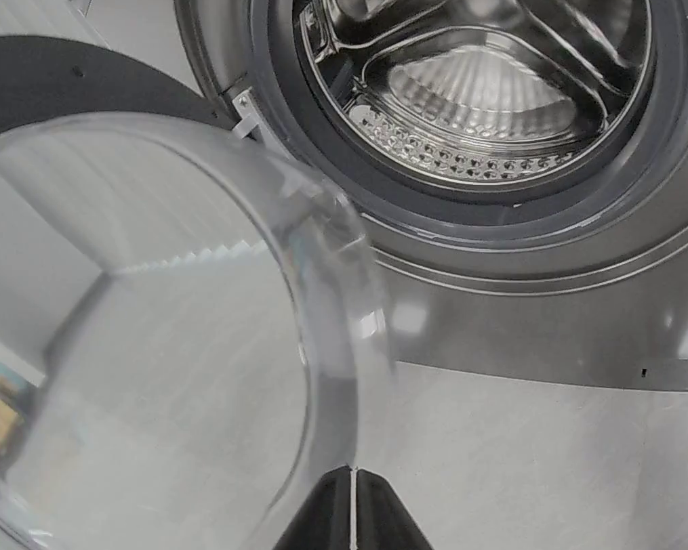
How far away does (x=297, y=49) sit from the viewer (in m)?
0.29

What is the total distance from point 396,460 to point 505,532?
0.21m

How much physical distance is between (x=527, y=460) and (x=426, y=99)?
1.838 feet

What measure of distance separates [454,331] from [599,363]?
7.86 inches

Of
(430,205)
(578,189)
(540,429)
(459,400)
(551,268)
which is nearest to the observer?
(578,189)

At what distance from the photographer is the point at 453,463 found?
1.608 ft

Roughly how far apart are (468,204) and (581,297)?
15.2cm

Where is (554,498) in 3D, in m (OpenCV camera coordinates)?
(0.281, 0.296, 0.376)

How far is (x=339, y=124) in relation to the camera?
1.162 feet

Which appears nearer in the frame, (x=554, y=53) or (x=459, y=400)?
(x=554, y=53)

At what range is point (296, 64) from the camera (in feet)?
0.95

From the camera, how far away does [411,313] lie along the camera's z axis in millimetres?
489

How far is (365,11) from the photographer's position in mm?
452

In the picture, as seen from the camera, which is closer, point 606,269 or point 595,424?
point 606,269

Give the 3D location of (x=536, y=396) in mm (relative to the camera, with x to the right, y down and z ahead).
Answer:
(297, 186, 486)

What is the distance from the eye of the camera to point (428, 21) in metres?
0.42

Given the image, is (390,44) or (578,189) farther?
(390,44)

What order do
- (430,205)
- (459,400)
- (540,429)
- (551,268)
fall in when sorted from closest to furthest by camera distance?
1. (551,268)
2. (430,205)
3. (540,429)
4. (459,400)

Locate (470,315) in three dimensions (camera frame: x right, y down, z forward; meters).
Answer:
(0.160, 0.051, 0.432)

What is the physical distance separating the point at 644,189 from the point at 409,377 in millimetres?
517

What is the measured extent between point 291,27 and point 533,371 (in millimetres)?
521

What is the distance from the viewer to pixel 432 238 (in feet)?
1.15

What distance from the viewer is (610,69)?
0.35 m
